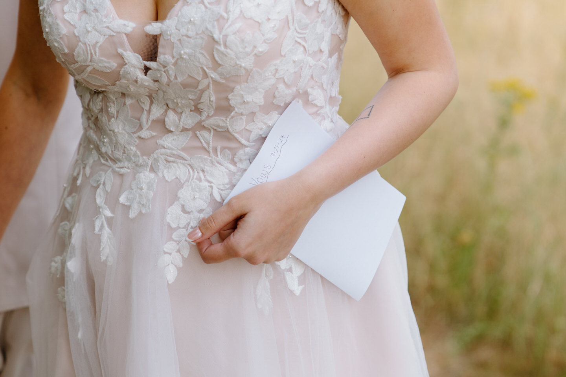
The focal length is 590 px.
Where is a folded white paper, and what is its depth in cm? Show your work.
Location: (339, 216)
Endpoints: (275, 124), (373, 275)
Apparent size = sqrt((373 - 275)^2 + (275 - 124)^2) = 180 px
Physical size: about 21.0 cm
Depth = focal length * physical size / apparent size = 590 * 21.0 / 180 = 68.8 cm
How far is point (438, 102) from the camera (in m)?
0.671
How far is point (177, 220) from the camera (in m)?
0.653
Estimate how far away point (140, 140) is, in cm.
67.0
